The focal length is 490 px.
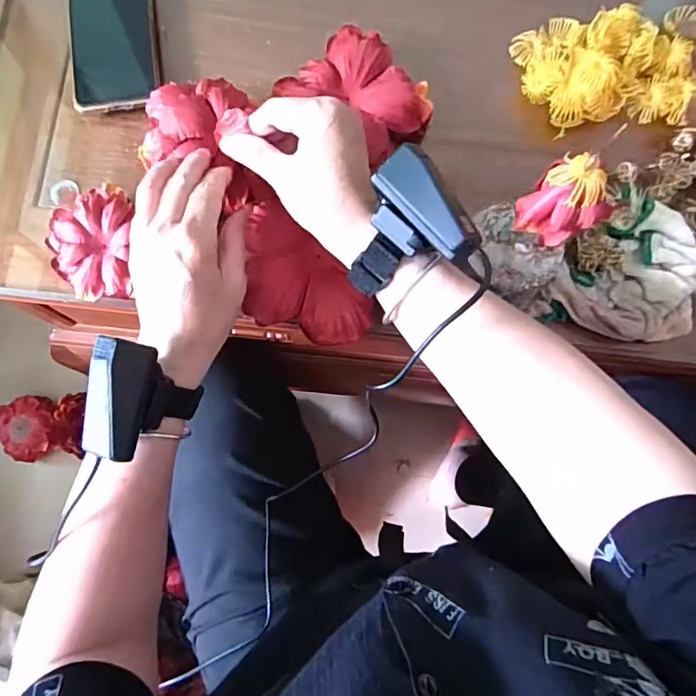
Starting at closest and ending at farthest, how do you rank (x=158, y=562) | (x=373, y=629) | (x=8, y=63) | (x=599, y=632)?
(x=599, y=632)
(x=373, y=629)
(x=158, y=562)
(x=8, y=63)

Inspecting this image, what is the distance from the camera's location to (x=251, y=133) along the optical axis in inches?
13.37

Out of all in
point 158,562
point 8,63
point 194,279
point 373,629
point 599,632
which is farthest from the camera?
point 8,63

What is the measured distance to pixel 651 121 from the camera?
456mm

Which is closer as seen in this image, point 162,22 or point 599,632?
point 599,632

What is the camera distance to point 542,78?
0.44 m

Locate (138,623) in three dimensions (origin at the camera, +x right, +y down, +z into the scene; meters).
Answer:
(-0.145, 0.190, 0.321)

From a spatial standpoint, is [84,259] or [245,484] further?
[245,484]

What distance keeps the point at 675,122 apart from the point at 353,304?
1.082 ft

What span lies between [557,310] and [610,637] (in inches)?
9.78

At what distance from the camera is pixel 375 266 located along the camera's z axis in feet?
1.01

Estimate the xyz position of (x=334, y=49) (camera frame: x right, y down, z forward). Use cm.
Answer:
(-1.3, -24.9, 42.0)

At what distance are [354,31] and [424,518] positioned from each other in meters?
0.72

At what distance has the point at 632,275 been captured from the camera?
418 millimetres

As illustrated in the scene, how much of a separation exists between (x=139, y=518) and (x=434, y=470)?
2.097 feet

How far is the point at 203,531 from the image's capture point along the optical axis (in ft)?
1.47

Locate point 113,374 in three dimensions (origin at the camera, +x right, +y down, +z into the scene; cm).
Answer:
(-13.4, 1.5, 26.8)

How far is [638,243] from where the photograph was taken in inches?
16.65

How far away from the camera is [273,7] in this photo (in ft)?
2.12

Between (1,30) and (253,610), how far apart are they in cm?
58.1

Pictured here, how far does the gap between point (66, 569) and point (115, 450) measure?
0.297 ft

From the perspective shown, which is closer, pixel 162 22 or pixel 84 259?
pixel 84 259

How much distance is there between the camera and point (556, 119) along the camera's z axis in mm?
449
